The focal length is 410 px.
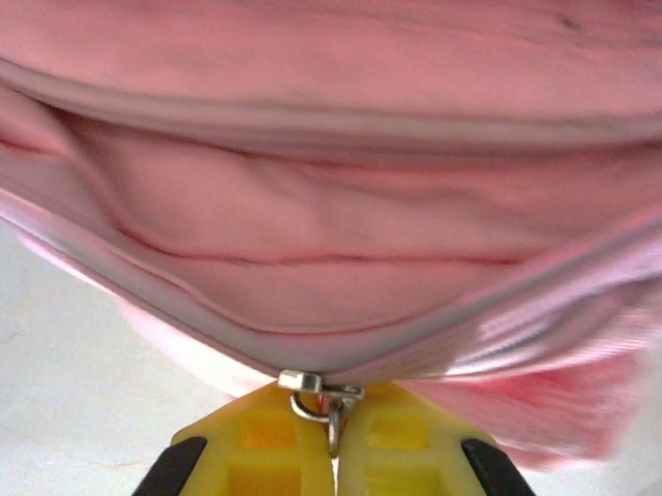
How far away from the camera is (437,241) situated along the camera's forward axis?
0.160 m

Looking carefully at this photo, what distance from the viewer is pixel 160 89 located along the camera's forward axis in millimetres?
173

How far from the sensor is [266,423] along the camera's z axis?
7.3cm

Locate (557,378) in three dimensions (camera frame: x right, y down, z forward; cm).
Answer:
(10.4, 6.0, 18.3)

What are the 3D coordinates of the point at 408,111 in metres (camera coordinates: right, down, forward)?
(0.034, -0.057, 0.171)

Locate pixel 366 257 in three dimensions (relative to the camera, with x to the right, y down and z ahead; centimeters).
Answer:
(1.5, 0.5, 16.0)

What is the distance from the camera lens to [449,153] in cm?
17.0

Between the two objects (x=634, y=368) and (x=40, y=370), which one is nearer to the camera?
(x=634, y=368)

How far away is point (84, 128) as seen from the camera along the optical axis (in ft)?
0.574

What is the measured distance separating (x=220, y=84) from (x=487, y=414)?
0.187 meters

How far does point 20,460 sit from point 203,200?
19.4cm

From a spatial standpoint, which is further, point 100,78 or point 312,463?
point 100,78

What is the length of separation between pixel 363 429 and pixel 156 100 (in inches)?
6.31

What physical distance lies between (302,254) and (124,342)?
0.123 m

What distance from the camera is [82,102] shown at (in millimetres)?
171

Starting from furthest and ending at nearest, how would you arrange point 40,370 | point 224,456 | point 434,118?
point 40,370, point 434,118, point 224,456

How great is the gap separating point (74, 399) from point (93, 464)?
0.037 meters

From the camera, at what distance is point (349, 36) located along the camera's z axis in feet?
0.574

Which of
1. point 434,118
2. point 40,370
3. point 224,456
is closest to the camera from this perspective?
point 224,456

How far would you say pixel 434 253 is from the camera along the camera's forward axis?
0.522 ft

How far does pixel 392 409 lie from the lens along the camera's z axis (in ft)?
0.248

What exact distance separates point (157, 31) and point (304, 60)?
0.214ft

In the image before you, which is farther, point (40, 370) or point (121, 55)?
point (40, 370)
